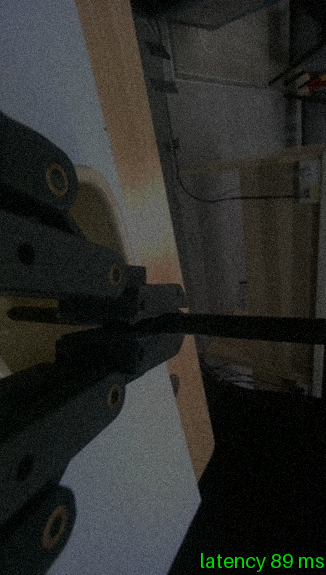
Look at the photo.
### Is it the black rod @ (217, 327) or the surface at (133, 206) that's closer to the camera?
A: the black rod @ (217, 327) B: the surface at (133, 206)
A

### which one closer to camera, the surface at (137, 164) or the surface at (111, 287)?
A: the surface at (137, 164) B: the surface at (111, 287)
B

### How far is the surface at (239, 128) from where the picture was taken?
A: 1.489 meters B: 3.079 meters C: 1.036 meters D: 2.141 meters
D

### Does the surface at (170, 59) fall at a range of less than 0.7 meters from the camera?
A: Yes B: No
B

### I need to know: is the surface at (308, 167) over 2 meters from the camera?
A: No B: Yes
A

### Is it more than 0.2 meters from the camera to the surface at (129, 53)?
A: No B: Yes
B

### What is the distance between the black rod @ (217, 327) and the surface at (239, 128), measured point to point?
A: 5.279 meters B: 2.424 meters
B

